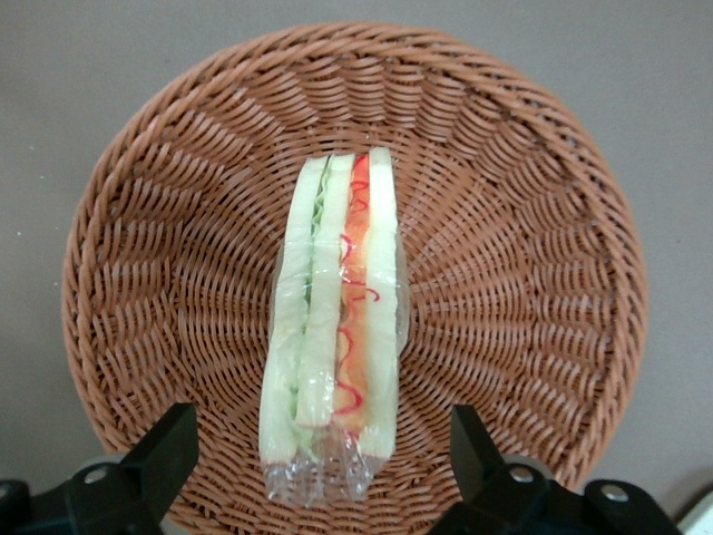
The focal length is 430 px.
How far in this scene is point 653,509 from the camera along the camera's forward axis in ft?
0.300

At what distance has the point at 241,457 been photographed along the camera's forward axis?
0.882ft

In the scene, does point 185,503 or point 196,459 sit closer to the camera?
point 196,459

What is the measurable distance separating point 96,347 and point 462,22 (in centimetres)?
26.8

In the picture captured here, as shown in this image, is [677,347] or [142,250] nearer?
[142,250]

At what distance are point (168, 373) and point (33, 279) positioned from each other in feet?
0.351

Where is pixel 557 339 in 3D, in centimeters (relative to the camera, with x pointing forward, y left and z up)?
(24.5, -11.3, -3.8)

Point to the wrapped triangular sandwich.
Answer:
(331, 336)

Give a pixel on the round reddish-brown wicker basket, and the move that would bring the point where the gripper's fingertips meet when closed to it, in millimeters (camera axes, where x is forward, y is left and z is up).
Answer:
(534,280), offset (90, -115, 48)

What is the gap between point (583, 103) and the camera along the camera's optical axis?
249 millimetres

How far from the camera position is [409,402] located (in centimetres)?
26.8

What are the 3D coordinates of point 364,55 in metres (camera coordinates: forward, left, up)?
(0.196, -0.002, 0.100)

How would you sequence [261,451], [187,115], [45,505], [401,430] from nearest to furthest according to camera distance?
[45,505] < [261,451] < [187,115] < [401,430]

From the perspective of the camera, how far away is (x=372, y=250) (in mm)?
171

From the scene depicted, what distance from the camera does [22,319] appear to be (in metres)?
0.275

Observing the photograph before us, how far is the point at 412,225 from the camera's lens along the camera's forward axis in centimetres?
24.7

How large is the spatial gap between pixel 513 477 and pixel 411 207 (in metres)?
0.168

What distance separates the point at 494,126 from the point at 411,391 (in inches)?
6.27

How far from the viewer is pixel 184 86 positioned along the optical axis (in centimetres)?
19.5
